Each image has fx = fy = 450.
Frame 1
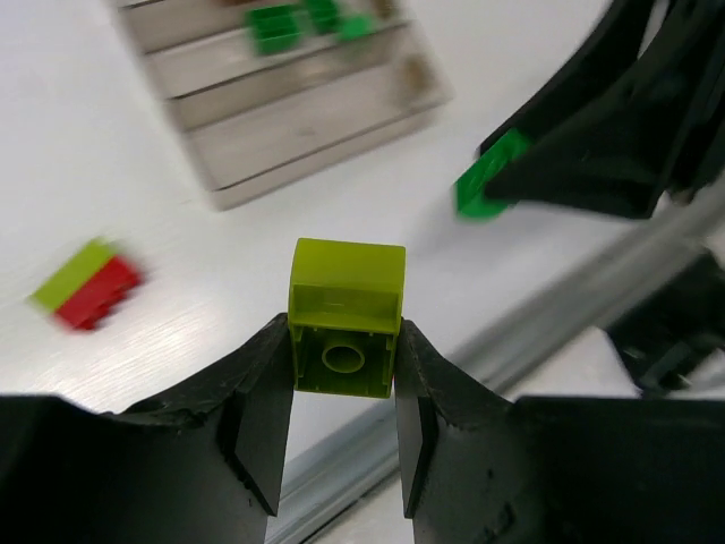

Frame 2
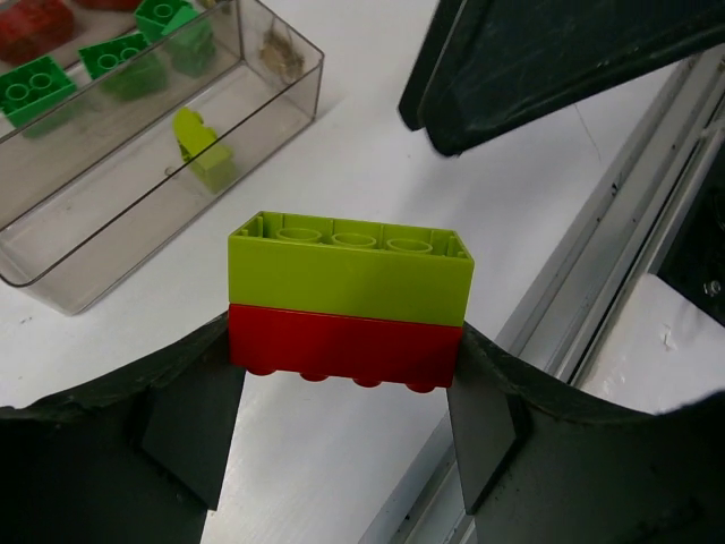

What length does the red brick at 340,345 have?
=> 2.5 in
